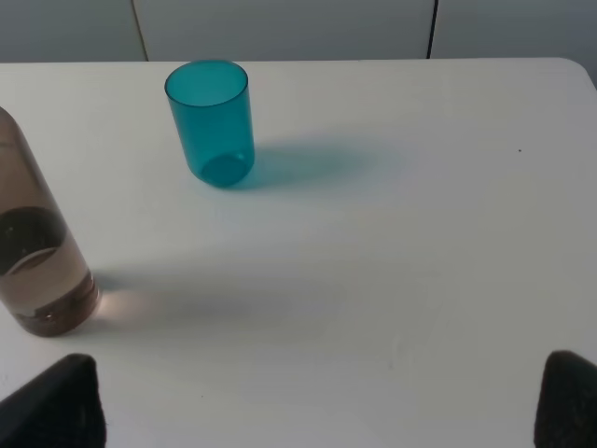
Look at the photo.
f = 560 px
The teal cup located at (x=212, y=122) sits 18.6 inches from the camera.
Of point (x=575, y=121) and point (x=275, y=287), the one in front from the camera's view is point (x=275, y=287).
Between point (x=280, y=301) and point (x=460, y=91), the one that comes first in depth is point (x=280, y=301).
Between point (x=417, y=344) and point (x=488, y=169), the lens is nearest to point (x=417, y=344).
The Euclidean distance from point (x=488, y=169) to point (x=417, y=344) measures 8.1 inches.
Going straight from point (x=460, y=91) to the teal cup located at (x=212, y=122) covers 11.3 inches.
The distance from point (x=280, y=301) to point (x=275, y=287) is 0.5 inches.
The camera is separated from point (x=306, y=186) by 20.5 inches.
